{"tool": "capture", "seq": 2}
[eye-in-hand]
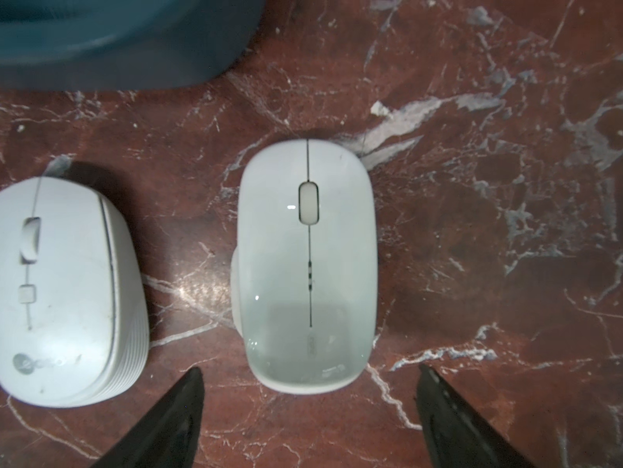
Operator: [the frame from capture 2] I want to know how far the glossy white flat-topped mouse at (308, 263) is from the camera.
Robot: Roughly 10 cm from the viewpoint.
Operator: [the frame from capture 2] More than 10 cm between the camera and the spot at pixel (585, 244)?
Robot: Yes
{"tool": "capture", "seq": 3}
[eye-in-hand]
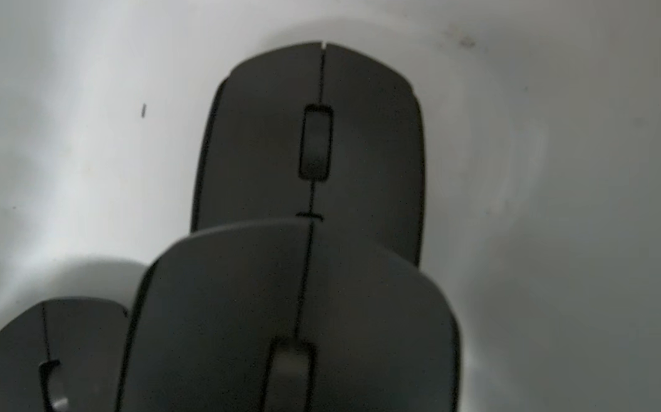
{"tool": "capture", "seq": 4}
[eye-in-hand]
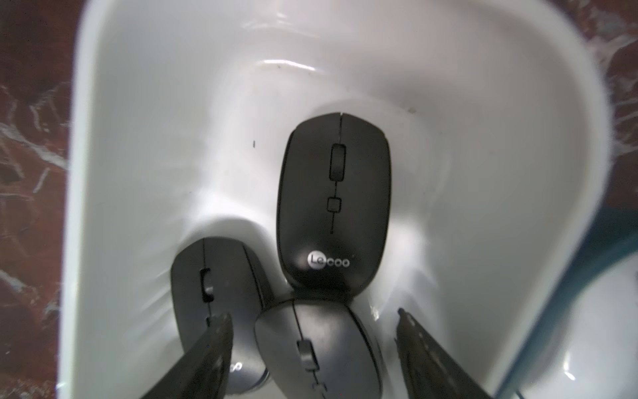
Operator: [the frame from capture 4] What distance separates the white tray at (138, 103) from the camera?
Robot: It's about 9 cm away.
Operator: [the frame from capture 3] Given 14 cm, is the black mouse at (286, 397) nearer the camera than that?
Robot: Yes
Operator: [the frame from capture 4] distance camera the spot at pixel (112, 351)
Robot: It's roughly 12 cm from the lens.
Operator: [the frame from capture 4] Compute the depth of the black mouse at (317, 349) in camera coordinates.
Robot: The depth is 10 cm.
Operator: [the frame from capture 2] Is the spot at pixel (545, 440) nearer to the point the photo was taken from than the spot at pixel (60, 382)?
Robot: No
